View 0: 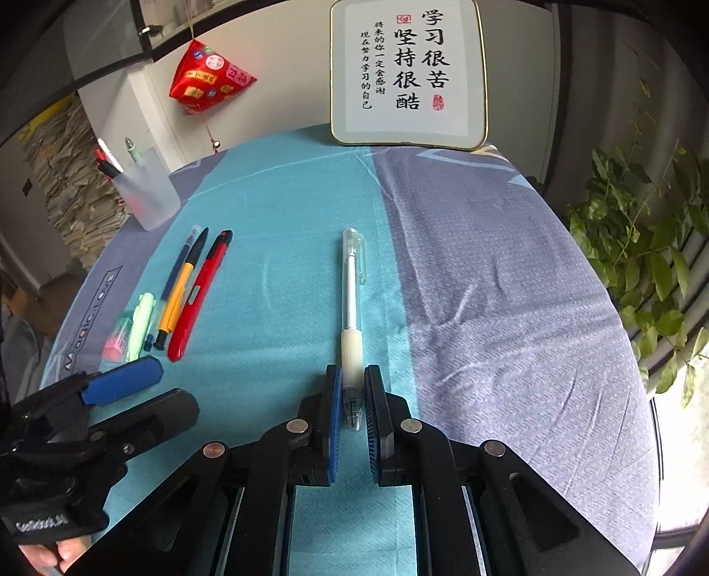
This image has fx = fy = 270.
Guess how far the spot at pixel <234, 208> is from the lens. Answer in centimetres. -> 25.7 centimeters.
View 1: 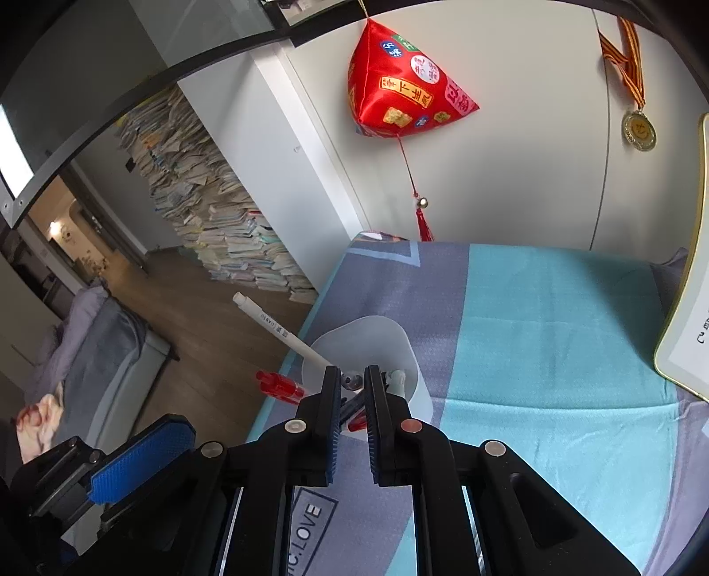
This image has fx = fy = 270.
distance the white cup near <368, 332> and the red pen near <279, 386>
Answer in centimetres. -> 6.7 centimeters.
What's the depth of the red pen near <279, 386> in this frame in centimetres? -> 12.4 centimeters.
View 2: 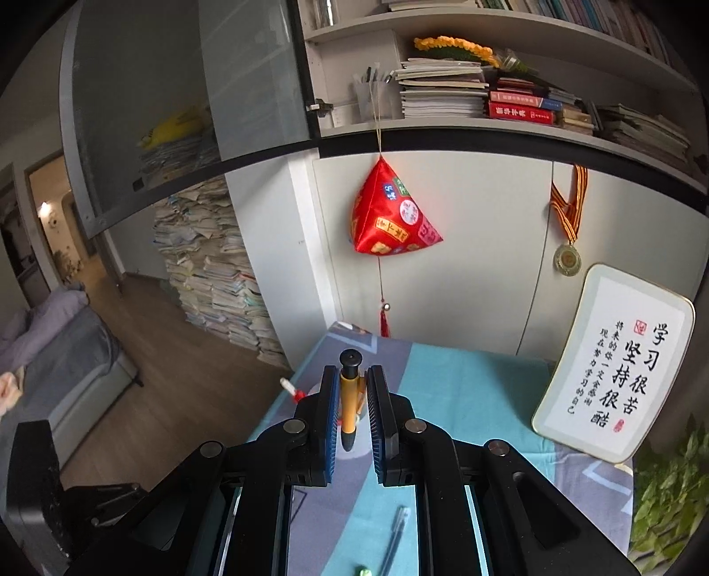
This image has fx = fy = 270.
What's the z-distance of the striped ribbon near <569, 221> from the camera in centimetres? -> 39.2 centimeters.
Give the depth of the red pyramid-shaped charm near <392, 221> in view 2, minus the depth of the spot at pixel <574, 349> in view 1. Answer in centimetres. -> 27.8 centimeters.
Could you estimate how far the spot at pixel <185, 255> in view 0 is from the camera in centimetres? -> 22.0 centimeters.
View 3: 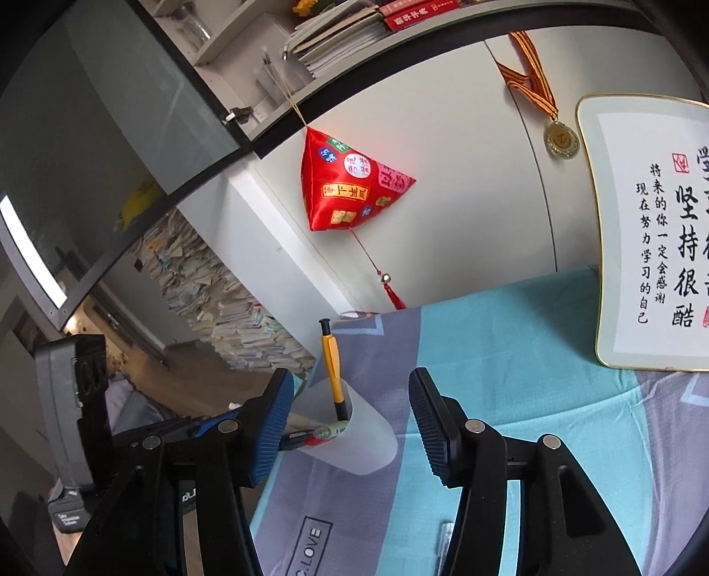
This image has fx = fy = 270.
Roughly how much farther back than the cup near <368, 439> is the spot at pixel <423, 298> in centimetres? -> 44.5 centimeters.
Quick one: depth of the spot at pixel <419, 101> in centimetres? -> 34.5 centimeters.
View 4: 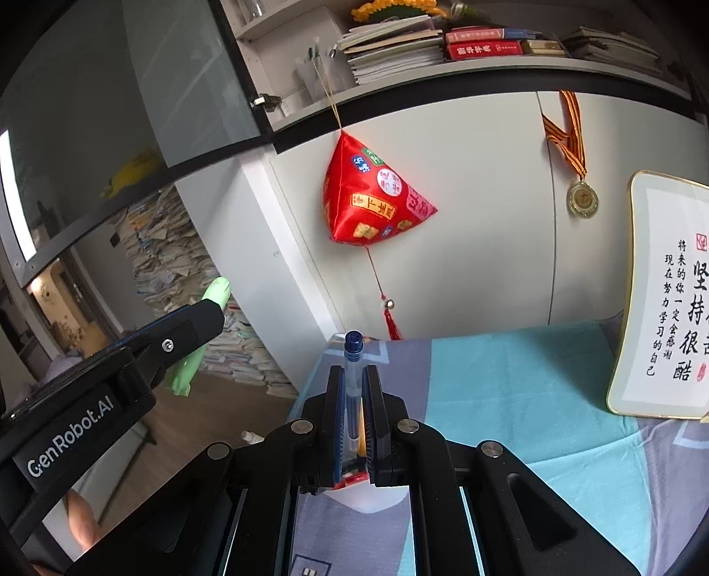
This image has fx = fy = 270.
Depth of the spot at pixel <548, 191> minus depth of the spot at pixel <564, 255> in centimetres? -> -5.4 centimeters.
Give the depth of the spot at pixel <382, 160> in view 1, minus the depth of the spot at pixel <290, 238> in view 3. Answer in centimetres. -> -13.6 centimeters.
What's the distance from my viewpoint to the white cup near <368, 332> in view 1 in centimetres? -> 16.9 centimeters.
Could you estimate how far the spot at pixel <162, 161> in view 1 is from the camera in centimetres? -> 78.8 centimeters.
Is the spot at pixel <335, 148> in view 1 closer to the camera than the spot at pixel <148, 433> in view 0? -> No.
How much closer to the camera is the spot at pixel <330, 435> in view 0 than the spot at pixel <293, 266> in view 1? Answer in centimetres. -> 90.6 centimeters.
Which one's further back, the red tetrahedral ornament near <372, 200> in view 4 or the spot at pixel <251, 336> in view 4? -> The spot at pixel <251, 336> in view 4.
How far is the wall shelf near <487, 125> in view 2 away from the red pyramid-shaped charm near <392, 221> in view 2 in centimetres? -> 27.6 centimeters.
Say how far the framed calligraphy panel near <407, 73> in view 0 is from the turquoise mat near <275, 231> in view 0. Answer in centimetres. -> 24.9 centimeters.
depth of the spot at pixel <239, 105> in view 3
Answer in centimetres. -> 47.8 centimeters.
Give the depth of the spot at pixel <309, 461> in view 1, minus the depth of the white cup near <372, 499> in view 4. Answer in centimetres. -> -11.3 centimeters.
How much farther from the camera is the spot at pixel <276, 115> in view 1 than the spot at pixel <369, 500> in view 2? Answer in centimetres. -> 12.9 centimeters.
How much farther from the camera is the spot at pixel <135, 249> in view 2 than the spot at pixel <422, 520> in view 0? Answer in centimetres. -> 223.4 centimeters.
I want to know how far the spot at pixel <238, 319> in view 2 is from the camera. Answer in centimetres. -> 120.4 centimeters.
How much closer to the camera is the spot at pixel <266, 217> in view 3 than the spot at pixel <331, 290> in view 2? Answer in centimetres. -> 21.9 centimeters.
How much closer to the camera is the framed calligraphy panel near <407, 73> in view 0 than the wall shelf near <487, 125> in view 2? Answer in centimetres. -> 15.5 centimeters.
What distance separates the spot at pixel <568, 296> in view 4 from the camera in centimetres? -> 45.4 centimeters.
